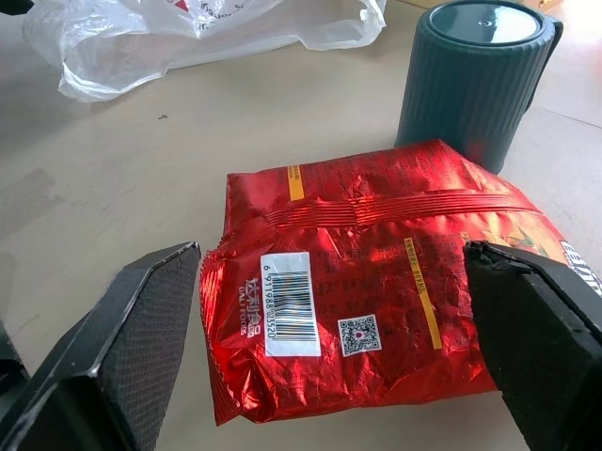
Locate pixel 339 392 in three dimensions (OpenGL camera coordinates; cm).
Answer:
(1.3, -5.1, -11.3)

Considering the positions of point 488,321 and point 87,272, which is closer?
point 488,321

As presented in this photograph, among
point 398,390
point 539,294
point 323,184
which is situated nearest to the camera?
point 539,294

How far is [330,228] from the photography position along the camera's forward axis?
14.8cm

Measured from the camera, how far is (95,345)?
0.194 ft

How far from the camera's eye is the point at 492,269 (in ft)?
0.276

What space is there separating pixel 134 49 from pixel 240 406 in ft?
0.941

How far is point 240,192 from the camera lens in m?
0.166

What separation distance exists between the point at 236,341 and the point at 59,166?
0.647ft

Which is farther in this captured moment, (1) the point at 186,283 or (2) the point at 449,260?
(2) the point at 449,260

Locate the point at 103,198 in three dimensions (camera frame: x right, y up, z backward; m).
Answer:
(-0.114, 0.016, -0.219)

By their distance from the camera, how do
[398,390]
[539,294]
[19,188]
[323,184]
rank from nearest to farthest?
[539,294]
[398,390]
[323,184]
[19,188]

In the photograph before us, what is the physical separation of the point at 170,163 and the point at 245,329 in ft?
0.484

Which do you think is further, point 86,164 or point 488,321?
point 86,164

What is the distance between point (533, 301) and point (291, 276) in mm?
80

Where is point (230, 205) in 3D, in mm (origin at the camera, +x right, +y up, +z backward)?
(-28, 9, -162)

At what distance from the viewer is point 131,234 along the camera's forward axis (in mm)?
199

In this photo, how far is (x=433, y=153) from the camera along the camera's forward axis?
0.553ft

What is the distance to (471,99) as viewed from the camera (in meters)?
0.169

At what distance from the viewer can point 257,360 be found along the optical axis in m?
0.117

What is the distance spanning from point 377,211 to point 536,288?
84 millimetres

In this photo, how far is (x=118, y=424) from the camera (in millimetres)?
61

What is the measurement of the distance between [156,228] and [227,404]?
0.380ft
